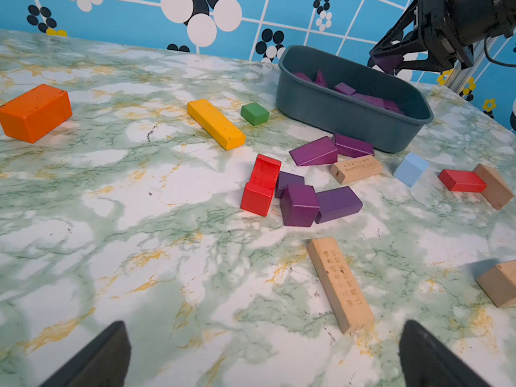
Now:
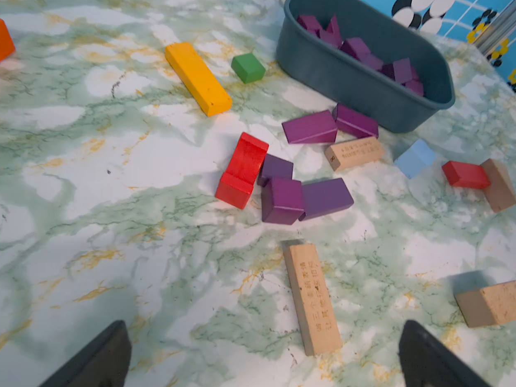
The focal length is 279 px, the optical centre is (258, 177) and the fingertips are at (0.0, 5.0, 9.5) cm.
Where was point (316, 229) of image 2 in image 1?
[333, 229]
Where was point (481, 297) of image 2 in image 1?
[499, 272]
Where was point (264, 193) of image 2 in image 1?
[282, 203]
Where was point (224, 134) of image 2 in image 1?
[242, 162]
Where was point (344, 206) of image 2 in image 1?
[355, 207]
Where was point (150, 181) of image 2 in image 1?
[184, 199]
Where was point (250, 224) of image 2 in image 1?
[274, 227]
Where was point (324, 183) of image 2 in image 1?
[334, 190]
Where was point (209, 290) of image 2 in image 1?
[245, 281]
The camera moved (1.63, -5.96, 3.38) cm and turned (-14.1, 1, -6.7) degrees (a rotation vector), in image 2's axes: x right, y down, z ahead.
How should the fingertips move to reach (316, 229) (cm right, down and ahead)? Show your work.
In image 1: (333, 229)
Lens distortion: small
Without the rotation = (333, 229) rotated by (14.1, -1, 6.7) degrees = (324, 168)
Disparity in y = 168 - 229 = -61 px
Pixels from centre = 168 - 177 = -9 px
Depth = (focal length · move down - pixels from centre · move ahead) / disparity = (279 · (-5.96) - (-9) · 3.38) / (-61) = (-1662.84 - (-30.42)) / (-61) = -1632.42 / (-61) = 26.8 cm
Right of the camera ≈ 5.5 cm
Down from the camera ≈ 4.6 cm
Offset = (right, down, depth) - fingertips = (5.5, 4.6, 26.8) - (0.0, 5.0, 9.5) = (5.5, -0.4, 17.3) cm
Between the fingers? no
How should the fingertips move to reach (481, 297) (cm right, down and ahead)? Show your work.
In image 1: (499, 272)
Lens distortion: small
Without the rotation = (499, 272) rotated by (14.1, -1, 6.7) degrees = (469, 224)
Disparity in y = 224 - 297 = -73 px
Pixels from centre = 224 - 177 = 47 px
Depth = (focal length · move down - pixels from centre · move ahead) / disparity = (279 · (-5.96) - 47 · 3.38) / (-73) = (-1662.84 - 158.86) / (-73) = -1821.7 / (-73) = 25.0 cm
Right of the camera ≈ 20.0 cm
Down from the camera ≈ 10.2 cm
Offset = (right, down, depth) - fingertips = (20.0, 10.2, 25.0) - (0.0, 5.0, 9.5) = (20.0, 5.2, 15.5) cm
Between the fingers? no
